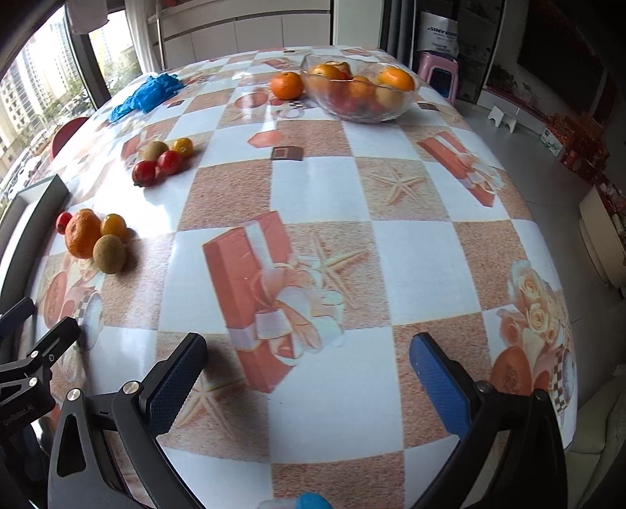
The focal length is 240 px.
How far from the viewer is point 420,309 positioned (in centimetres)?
11.9

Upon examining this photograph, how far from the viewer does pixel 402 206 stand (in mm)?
151

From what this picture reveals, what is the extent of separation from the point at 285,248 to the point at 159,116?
0.300 metres

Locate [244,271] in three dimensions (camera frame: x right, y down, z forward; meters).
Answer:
(-0.035, 0.002, 0.131)

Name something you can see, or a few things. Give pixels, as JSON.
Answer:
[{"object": "glass bowl", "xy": [403, 102]}]

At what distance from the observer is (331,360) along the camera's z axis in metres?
0.109

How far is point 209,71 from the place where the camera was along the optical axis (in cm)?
33.4

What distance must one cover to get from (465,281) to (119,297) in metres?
0.221

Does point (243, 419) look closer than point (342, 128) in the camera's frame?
Yes

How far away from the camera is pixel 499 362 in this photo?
0.099 m

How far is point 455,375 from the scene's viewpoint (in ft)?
0.226

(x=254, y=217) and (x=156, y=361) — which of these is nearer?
(x=156, y=361)

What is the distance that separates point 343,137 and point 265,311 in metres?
0.163

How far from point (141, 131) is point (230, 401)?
0.332m

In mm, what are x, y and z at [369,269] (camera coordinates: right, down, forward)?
(35, 1, 131)

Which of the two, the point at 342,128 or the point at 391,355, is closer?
the point at 391,355

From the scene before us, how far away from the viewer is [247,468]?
8.2cm

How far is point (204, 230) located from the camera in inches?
5.66
